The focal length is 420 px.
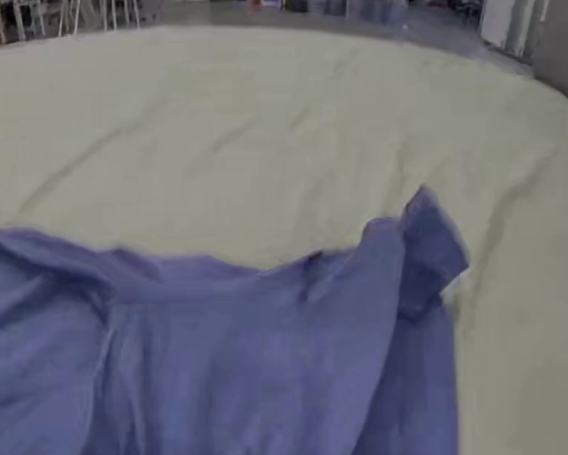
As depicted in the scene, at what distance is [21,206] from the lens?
0.332 metres

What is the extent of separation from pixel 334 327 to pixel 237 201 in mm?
159

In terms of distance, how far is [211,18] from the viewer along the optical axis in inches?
203.45

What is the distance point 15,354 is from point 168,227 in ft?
0.487

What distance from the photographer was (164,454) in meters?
0.164

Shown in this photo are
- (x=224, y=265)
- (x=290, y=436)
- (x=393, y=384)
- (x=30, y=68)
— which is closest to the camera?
(x=290, y=436)

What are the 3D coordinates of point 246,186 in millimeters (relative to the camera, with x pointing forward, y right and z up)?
(372, -32, 37)

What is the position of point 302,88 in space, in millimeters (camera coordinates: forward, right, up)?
(630, 32, 212)

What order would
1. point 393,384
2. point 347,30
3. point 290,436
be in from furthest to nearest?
point 347,30
point 393,384
point 290,436

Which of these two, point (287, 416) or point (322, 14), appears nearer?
point (287, 416)

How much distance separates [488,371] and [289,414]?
134 millimetres

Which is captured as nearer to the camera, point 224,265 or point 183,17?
point 224,265

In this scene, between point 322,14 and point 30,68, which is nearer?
point 30,68

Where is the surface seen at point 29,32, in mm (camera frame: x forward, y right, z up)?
(4671, -3212, 2859)

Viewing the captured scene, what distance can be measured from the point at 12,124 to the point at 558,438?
0.680 m

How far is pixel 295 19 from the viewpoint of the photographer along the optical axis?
208.54 inches

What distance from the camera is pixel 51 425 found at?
0.566 ft

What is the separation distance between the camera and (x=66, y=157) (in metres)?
0.410

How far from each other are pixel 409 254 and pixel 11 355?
25.8 centimetres

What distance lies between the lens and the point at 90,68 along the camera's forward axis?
2.408 ft

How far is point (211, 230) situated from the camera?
0.315 meters

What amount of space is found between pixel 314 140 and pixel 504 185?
220 mm

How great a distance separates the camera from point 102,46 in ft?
3.057
